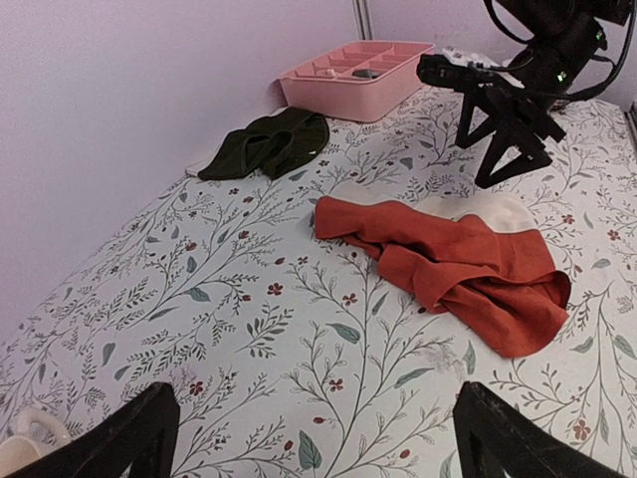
1. Depth estimate for point column 388, row 422, please. In cm, please. A rough figure will do.
approx. 22 cm
2. What's the z-distance of point column 130, row 437 from the camera, in cm? A rough figure will do.
approx. 7 cm
3. Is point column 93, row 415 more distant from the camera than 60 cm? (yes/no)
no
